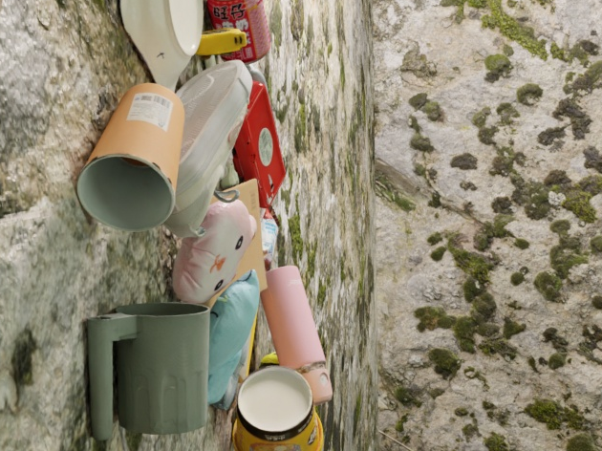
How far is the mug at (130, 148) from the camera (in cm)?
73.3
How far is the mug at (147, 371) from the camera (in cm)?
75.5
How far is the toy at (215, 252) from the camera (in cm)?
94.6
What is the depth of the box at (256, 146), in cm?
118.2
